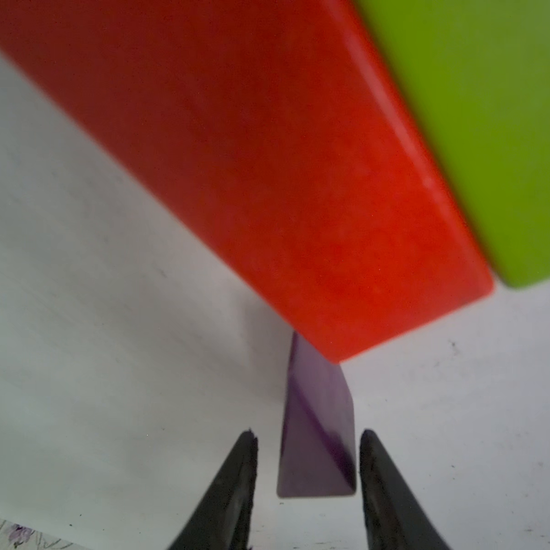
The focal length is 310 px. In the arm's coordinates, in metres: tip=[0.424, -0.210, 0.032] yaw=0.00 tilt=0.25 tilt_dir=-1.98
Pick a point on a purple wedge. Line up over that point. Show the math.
Purple wedge: pixel (317, 400)
Where the gripper would land: (310, 445)
Offset right in the image ≈ 0.002 m
Offset up in the image ≈ 0.021 m
Image right, in the arm's axes = (cos(yaw), sin(yaw)) = (cos(0.00), sin(0.00)) = (1.000, 0.000)
Image up, in the arm's axes = (-sin(yaw), cos(yaw)) = (0.000, 1.000)
Move = offset right × image right + offset up × image up = 0.002 × (1.000, 0.000) + 0.021 × (0.000, 1.000) = (0.002, 0.021) m
Goal = tip + move = (0.424, -0.210) + (0.002, 0.021) = (0.426, -0.189) m
Distance to move = √(0.002² + 0.021²) = 0.021 m
Already lined up (within 0.02 m)? 0.021 ≥ 0.02, so no
